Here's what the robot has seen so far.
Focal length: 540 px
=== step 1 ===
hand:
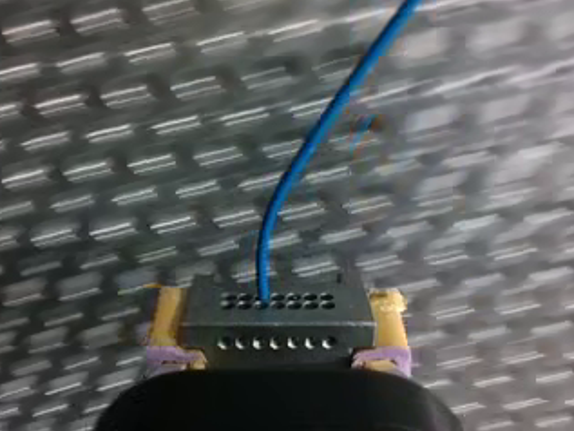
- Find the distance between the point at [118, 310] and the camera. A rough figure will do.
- The point at [118, 310] sits about 7 inches away.
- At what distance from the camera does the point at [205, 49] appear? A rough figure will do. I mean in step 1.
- It's about 6 inches away.
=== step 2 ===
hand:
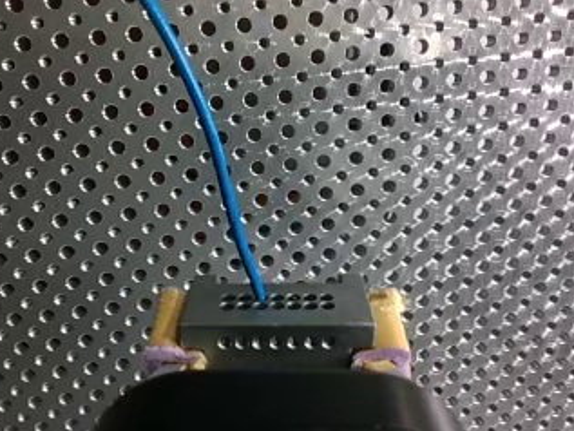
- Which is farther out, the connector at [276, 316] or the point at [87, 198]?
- It's the point at [87, 198].
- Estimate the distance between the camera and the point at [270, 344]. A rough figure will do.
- Somewhere near 4 inches.
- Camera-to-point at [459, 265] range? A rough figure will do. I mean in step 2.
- The camera is 14 inches from the point at [459, 265].
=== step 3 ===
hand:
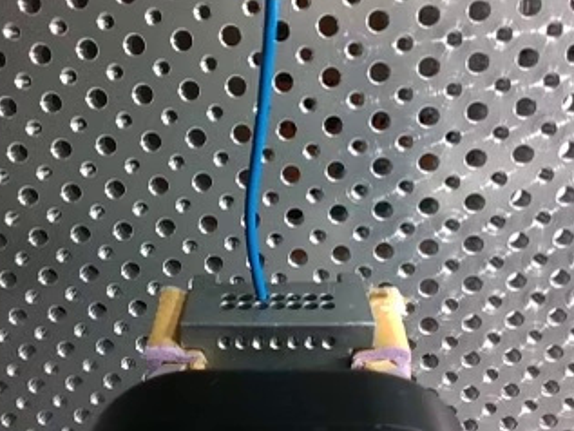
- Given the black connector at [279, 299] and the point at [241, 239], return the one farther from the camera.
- The farther one is the point at [241, 239].
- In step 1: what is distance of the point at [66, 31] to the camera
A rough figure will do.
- Around 5 inches.
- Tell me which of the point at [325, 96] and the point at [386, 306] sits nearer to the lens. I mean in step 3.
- Should be the point at [386, 306].
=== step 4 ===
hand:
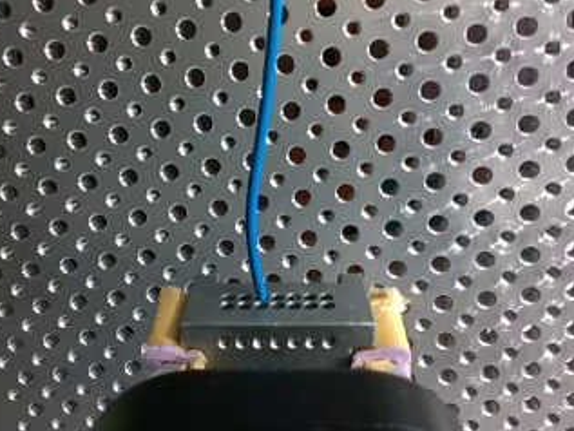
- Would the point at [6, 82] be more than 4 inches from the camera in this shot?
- Yes.
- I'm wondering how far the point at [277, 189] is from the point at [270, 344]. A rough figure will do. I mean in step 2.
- 9 inches or so.
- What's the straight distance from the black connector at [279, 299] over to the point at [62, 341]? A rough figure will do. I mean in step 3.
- I get 8 inches.
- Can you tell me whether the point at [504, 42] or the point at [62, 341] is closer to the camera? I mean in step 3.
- The point at [504, 42] is in front.
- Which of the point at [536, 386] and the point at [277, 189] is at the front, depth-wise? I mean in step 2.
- That's the point at [277, 189].
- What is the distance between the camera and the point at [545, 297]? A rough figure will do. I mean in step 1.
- Depth: 6 inches.
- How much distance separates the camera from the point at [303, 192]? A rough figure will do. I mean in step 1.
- 6 inches or so.
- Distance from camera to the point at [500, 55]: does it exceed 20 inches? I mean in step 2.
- No.
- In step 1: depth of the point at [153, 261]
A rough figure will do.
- Around 7 inches.
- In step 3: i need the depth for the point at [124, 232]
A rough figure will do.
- Depth: 10 inches.
